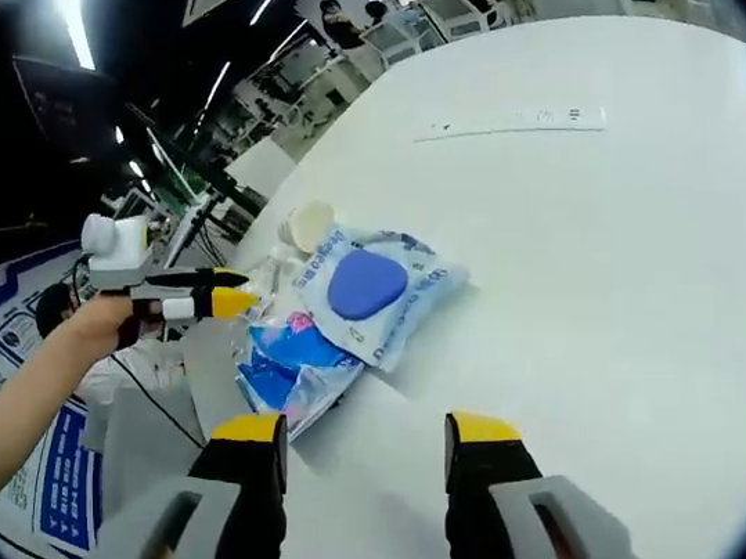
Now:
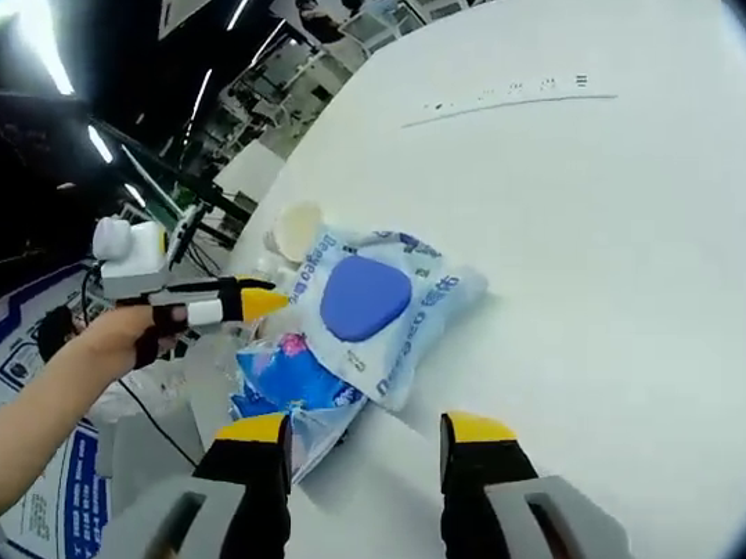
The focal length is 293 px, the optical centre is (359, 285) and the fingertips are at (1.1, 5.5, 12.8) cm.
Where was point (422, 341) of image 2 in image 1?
[415, 315]
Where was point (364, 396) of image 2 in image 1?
[362, 362]
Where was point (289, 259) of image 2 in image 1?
[302, 249]
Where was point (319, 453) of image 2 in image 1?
[317, 410]
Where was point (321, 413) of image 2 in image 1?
[323, 372]
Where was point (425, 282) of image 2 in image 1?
[419, 273]
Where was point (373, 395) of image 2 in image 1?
[369, 359]
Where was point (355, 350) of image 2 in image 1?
[356, 327]
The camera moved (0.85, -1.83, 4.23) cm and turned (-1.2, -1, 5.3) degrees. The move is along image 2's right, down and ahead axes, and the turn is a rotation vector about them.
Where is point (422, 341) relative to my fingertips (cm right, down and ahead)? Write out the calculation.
In image 1: (415, 315)
Lens distortion: small
Corrected for the turn = (415, 315) rotated by (1.2, 1, -5.3) degrees = (422, 303)
Parallax in y = 303 − 341 = -38 px
Pixels from centre = 303 − 285 = 18 px
Depth = (focal length × move down − pixels from centre × move ahead) / parallax = (293 × (-1.83) − 18 × 4.23) / (-38) = (-536.19 − 76.14) / (-38) = -612.33 / (-38) = 16.1 cm
Right of the camera ≈ 3.6 cm
Down from the camera ≈ 3.2 cm
Offset = (right, down, depth) − fingertips = (3.6, 3.2, 16.1) − (1.1, 5.5, 12.8) = (2.5, -2.3, 3.3) cm
Between the fingers? no
